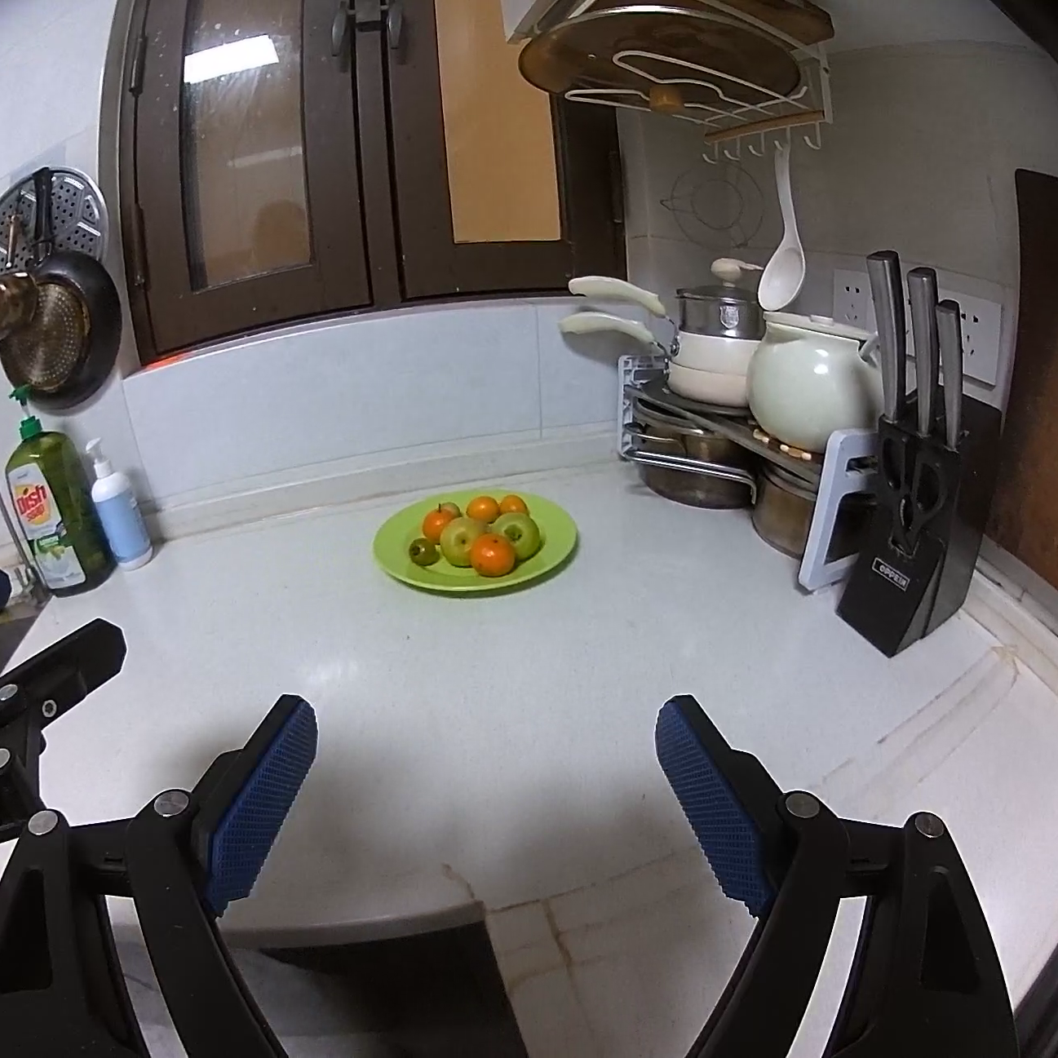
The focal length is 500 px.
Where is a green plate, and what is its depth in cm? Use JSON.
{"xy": [558, 529], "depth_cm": 54.7}
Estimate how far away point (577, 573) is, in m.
0.50
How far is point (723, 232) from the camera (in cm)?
53.5
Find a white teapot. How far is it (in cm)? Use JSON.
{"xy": [812, 378], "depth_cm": 36.7}
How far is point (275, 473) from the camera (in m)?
0.66
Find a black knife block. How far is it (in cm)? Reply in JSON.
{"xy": [907, 584], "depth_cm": 31.7}
